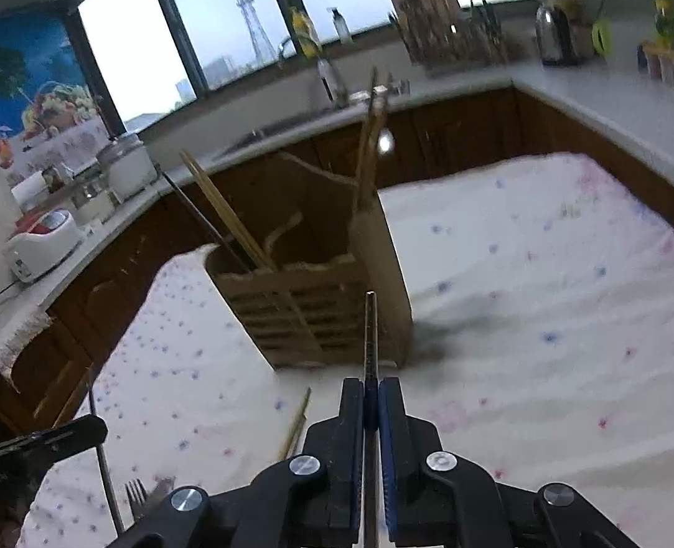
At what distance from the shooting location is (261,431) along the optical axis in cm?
30.3

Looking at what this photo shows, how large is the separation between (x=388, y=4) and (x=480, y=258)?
1.61 meters

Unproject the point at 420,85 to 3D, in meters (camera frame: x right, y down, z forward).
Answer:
(0.294, -0.697, 1.262)

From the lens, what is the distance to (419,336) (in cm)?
33.1

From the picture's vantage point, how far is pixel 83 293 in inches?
40.22

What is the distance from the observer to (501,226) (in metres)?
0.42

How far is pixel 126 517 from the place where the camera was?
0.26m

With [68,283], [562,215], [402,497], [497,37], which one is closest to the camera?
[402,497]

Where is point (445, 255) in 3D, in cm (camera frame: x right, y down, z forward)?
(12.0, -2.1, 41.3)

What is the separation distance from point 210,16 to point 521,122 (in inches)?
62.65

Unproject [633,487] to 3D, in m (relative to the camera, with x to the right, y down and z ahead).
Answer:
(0.172, 0.124, 0.147)

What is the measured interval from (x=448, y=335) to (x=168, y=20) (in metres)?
2.15

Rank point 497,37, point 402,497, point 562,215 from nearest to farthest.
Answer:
point 402,497 → point 562,215 → point 497,37

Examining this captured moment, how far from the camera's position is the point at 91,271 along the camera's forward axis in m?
1.07

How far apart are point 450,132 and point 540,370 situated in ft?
3.42

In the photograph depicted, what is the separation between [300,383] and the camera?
33.3 centimetres

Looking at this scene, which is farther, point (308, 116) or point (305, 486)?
point (308, 116)

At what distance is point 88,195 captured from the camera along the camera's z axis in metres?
1.39

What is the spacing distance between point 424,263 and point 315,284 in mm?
176

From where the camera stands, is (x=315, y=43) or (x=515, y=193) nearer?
(x=515, y=193)

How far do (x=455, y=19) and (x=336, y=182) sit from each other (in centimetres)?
139.1

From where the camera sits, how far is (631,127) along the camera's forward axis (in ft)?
1.39

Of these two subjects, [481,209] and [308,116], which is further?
[308,116]
